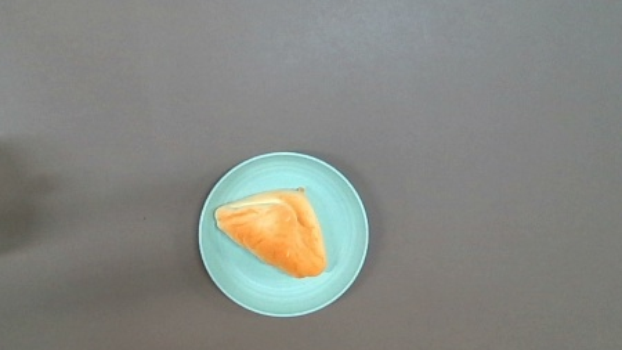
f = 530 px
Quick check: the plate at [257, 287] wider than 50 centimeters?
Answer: No.
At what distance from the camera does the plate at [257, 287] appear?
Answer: 0.646 meters.
